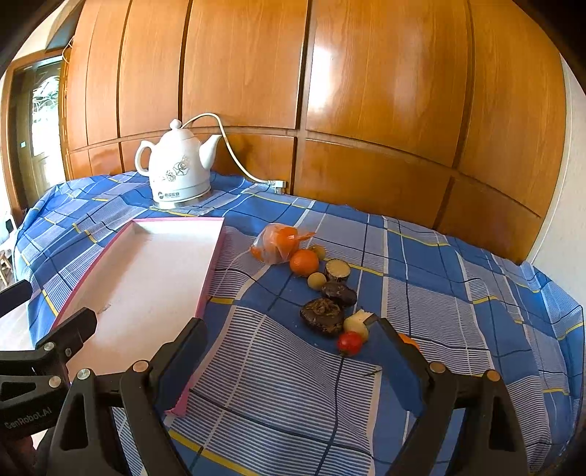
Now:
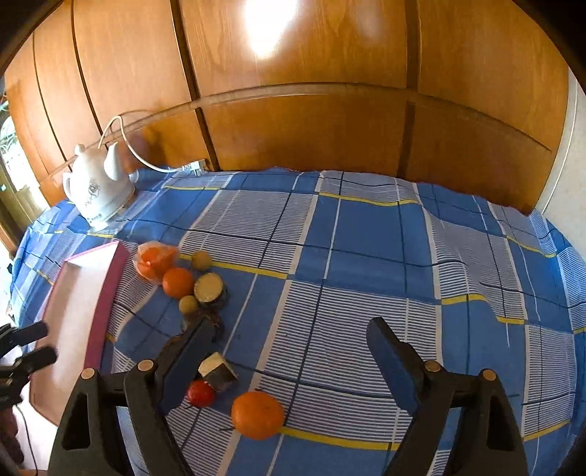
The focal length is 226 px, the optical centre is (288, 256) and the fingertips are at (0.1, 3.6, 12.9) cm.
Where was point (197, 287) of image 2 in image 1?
[328, 266]
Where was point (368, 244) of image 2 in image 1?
[426, 265]
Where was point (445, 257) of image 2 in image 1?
[472, 277]
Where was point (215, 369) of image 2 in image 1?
[368, 318]
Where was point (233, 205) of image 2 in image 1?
[324, 222]
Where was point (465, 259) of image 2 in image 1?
[483, 280]
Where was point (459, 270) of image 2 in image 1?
[481, 283]
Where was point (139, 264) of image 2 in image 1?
[278, 236]
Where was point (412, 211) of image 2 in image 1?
[448, 250]
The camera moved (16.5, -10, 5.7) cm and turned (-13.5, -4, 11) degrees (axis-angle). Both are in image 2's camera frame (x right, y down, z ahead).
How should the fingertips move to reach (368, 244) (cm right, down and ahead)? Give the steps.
Match in image 1: (426, 265)
Lens distortion: too large to triangulate
Depth by eye ≈ 26.6 cm
Right of the camera ≈ 9.9 cm
Down from the camera ≈ -1.5 cm
Offset = (right, down, depth) − fingertips = (9.9, -1.5, 26.6) − (0.1, 3.6, 12.9) = (9.8, -5.1, 13.7) cm
Would the fingertips close on that exact spot? no
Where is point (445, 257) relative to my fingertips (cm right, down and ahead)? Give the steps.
Match in image 1: (472, 277)
Lens distortion: too large to triangulate
Depth by eye ≈ 22.0 cm
Right of the camera ≈ 18.6 cm
Down from the camera ≈ 0.2 cm
Offset = (right, down, depth) − fingertips = (18.6, 0.2, 22.0) − (0.1, 3.6, 12.9) = (18.5, -3.4, 9.1) cm
Would the fingertips close on that exact spot? no
